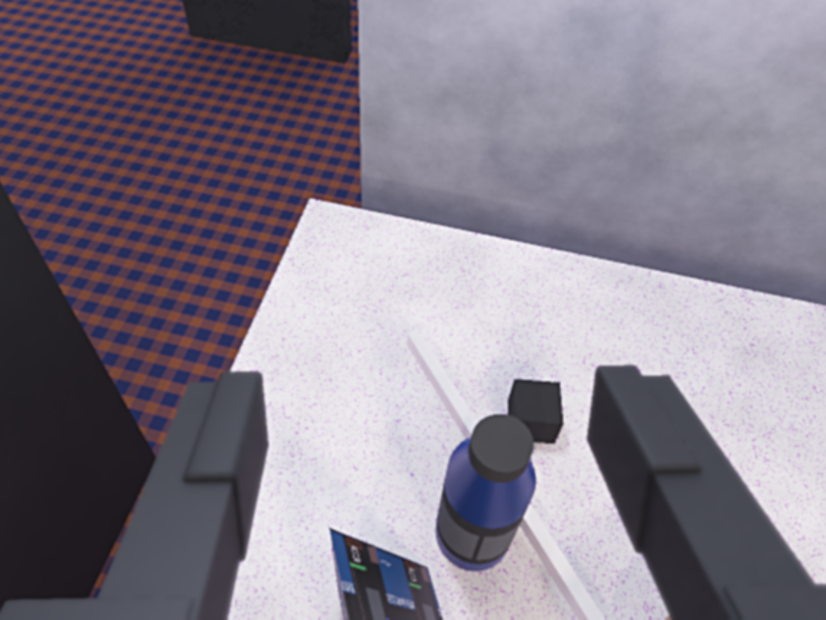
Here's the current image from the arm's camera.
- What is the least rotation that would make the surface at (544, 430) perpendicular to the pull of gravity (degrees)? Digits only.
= 90
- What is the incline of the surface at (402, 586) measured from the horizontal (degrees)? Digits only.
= 64
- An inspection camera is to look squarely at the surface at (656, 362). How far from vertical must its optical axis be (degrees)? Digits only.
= 0
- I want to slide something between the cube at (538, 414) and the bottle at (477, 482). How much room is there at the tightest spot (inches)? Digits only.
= 1.7
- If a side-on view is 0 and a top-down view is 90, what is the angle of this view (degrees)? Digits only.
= 55
